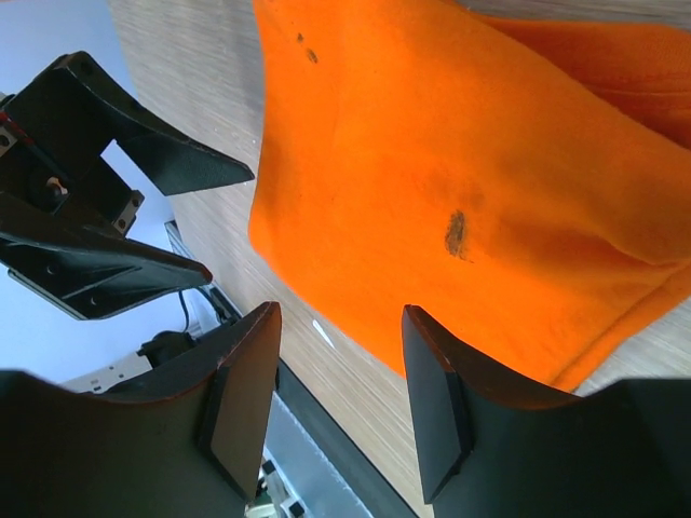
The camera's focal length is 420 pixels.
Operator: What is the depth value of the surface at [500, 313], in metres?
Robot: Approx. 0.176 metres
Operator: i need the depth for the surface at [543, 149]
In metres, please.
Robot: Approx. 0.130 metres
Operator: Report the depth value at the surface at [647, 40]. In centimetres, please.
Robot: Approx. 11.3 centimetres
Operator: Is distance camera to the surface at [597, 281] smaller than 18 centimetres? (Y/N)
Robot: Y
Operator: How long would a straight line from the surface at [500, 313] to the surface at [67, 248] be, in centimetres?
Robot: Approx. 20.4 centimetres
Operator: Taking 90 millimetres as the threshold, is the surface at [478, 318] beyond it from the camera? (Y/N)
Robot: Y
